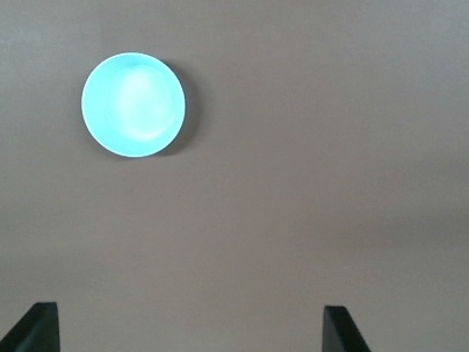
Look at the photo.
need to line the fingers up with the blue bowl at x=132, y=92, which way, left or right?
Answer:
left
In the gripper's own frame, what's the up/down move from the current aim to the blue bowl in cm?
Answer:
up 8.7 centimetres
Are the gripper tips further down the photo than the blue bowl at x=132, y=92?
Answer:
yes
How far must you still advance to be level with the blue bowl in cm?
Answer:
approximately 40.4 centimetres
